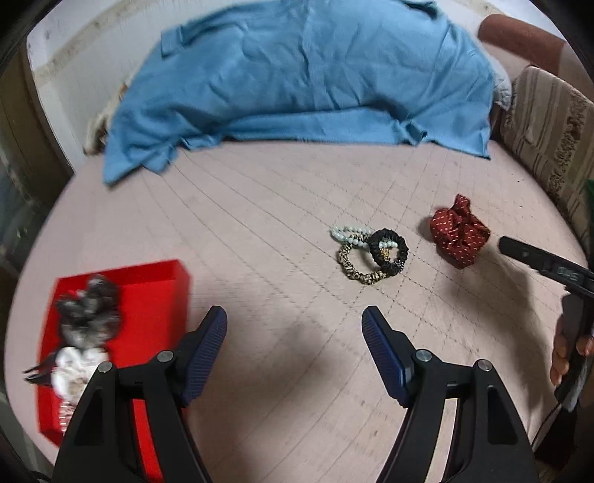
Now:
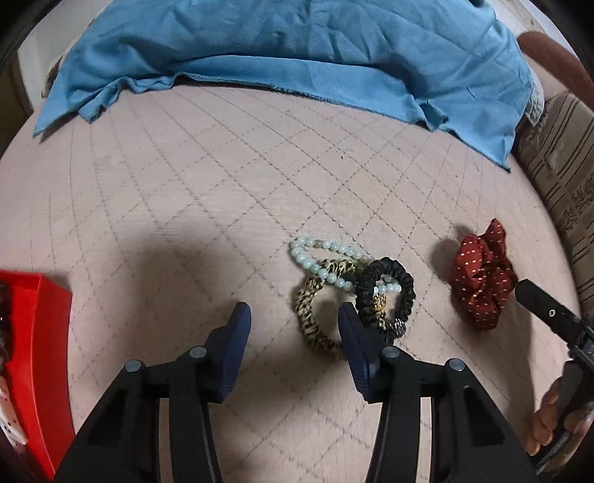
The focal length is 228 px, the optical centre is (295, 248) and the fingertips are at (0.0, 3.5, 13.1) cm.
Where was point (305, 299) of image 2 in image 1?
[343, 253]
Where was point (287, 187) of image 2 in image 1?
[323, 202]
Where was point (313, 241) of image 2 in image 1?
[342, 228]
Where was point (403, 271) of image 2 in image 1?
[396, 235]
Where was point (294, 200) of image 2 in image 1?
[328, 209]
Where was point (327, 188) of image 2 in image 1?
[346, 199]
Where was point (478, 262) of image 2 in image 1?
[448, 223]
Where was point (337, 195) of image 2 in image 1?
[352, 202]
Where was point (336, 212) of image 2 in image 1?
[353, 212]
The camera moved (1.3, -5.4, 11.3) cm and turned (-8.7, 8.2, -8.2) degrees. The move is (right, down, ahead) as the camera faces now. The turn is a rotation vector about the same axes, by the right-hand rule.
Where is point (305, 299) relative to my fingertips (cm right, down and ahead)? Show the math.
Match in image 1: (343, 253)
Lens distortion: small
Corrected for the turn = (343, 253) rotated by (8.7, -8.2, 8.2) degrees = (311, 223)
Parallax in y = 223 - 299 = -76 px
Pixels from centre = 223 - 248 = -25 px
Depth = (focal length * move down - pixels from centre * move ahead) / parallax = (228 * (-5.4) - (-25) * 11.3) / (-76) = (-1231.2 - (-282.5)) / (-76) = -948.7 / (-76) = 12.5 cm
Right of the camera = (x - centre x) * depth / focal length = (305 - 295) * 12.5 / 228 = 0.5 cm
Down from the camera = (y - centre y) * depth / focal length = (299 - 248) * 12.5 / 228 = 2.8 cm
Offset = (right, down, depth) - fingertips = (0.5, 2.8, 12.5) - (0.0, 3.5, 13.1) = (0.5, -0.7, -0.6) cm
If I closed now, would that point be between the fingertips? yes
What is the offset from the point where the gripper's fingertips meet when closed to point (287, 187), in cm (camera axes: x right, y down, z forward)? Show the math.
Match in image 1: (323, 202)
Lens distortion: too large to triangulate
Depth by eye ~ 17.1 cm
Right of the camera = (x - centre x) * depth / focal length = (287 - 295) * 17.1 / 228 = -0.6 cm
Down from the camera = (y - centre y) * depth / focal length = (187 - 248) * 17.1 / 228 = -4.6 cm
Offset = (right, down, depth) - fingertips = (-0.6, -4.6, 17.1) - (0.0, 3.5, 13.1) = (-0.6, -8.1, 4.0) cm
If I closed now, would that point be between the fingertips? no
